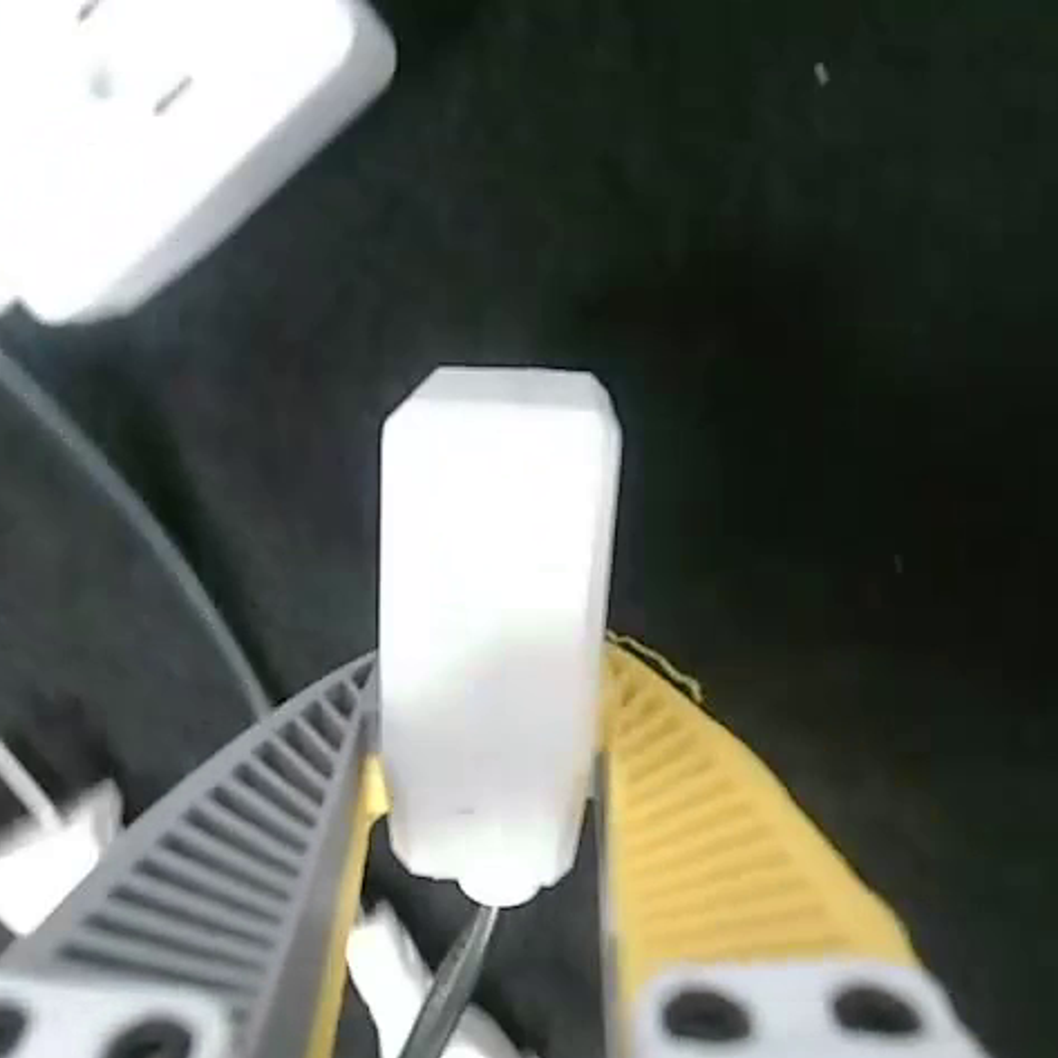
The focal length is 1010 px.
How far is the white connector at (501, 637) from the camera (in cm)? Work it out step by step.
Actual span ≈ 2.2 cm
Edge pixels: (379, 634), (603, 641)
Apparent span = √((603 - 379)² + (641 - 634)²) = 224 px
Distance = focal length · actual span / apparent span = 1010 · 2.2 / 224 = 9.9 cm
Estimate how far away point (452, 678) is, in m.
0.102
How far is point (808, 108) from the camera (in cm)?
11.6
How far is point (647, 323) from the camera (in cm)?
12.5
